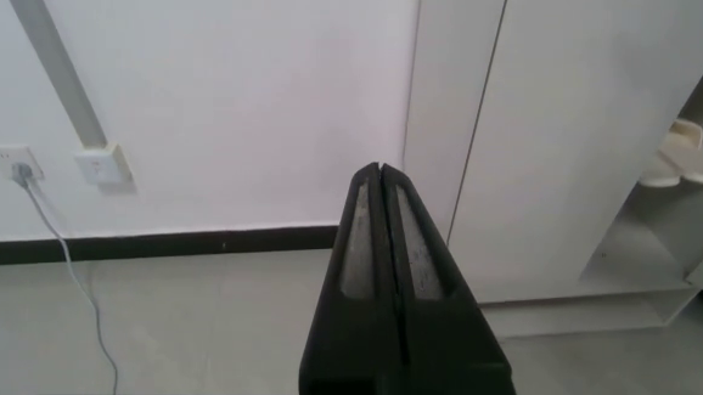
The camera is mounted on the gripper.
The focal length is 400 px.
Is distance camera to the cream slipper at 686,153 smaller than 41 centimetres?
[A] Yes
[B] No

B

